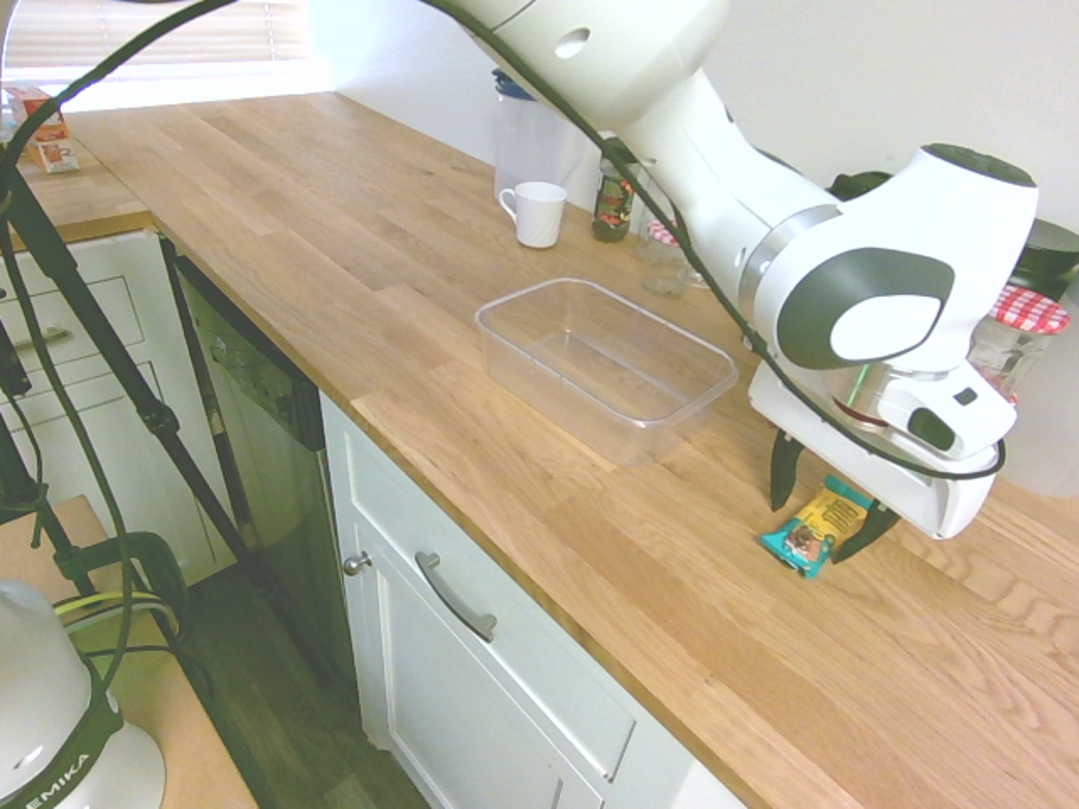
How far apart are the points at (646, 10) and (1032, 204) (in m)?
0.283
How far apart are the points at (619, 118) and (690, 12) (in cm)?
4.9
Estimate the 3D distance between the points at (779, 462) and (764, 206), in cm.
26.8
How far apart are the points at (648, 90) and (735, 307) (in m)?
0.205
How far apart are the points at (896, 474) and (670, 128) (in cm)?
30.6
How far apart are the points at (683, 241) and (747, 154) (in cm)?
7.4
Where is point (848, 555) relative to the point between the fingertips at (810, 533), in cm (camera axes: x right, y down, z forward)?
1.5, 1.0, -4.5
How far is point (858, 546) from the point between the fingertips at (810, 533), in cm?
6.0
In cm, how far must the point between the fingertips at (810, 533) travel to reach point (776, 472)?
6.6
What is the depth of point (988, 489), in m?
0.460
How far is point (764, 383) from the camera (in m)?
0.575
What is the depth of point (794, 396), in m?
0.551
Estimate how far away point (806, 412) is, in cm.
54.5
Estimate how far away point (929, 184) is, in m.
0.376
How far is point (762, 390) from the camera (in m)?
0.579
